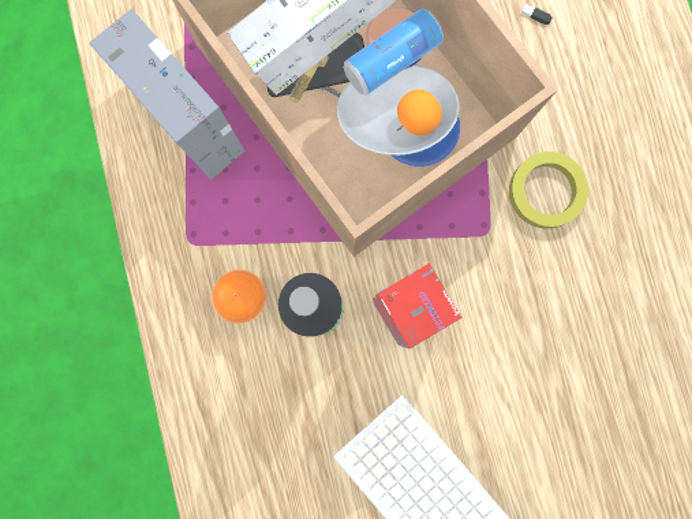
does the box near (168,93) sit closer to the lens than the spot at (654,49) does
yes

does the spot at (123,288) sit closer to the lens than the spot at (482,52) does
no

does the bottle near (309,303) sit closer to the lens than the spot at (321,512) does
yes

